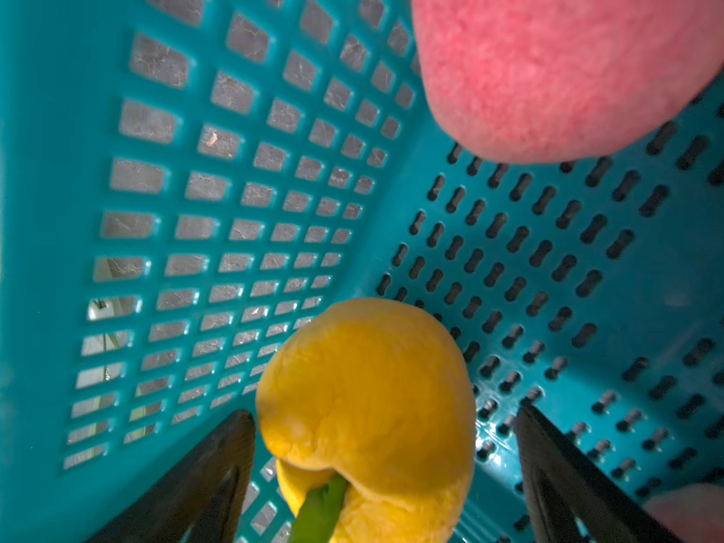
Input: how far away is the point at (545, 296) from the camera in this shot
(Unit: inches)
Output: 4.3 in
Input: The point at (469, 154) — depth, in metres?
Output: 0.112 m
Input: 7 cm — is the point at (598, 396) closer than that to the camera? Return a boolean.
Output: false
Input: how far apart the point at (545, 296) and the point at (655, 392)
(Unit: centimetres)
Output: 4.5 cm
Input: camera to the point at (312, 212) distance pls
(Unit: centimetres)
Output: 10.3 cm
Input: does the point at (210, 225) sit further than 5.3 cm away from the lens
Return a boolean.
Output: true
